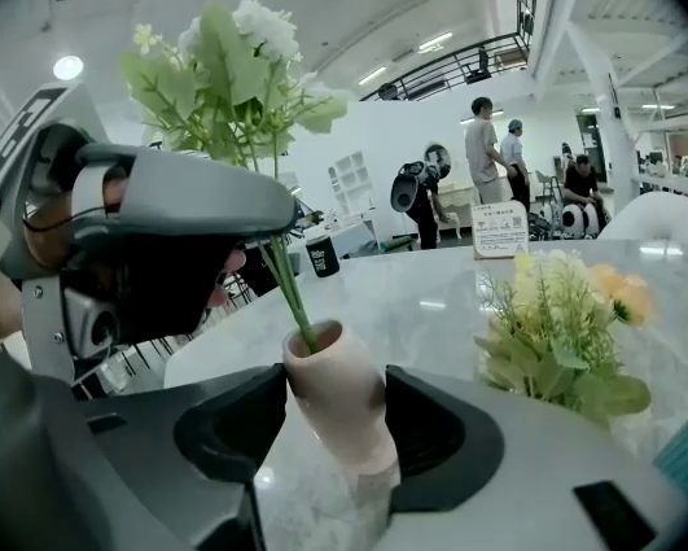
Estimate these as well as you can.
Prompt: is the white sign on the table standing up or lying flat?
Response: The sign is standing upright.

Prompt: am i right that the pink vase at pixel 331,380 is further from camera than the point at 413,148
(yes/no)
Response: No.

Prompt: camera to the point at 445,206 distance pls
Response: 2.68 metres.

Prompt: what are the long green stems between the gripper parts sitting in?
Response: They're in the pale pink vase.

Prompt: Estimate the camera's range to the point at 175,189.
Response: 0.05 metres.

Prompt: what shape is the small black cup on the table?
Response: It's roughly cylindrical.

